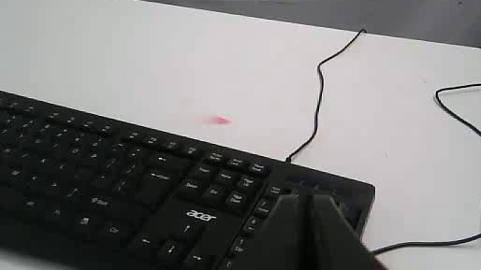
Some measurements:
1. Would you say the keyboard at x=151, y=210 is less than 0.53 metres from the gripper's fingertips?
yep
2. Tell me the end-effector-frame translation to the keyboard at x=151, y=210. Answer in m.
The fingertips will meet the keyboard at x=151, y=210 after a gripper-frame move of 0.106 metres to the left, 0.102 metres down and 0.192 metres forward.
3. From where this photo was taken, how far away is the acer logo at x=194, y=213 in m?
It's about 0.334 metres away.
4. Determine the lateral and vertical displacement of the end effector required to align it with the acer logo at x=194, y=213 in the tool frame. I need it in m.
It's 0.075 metres to the left and 0.104 metres down.
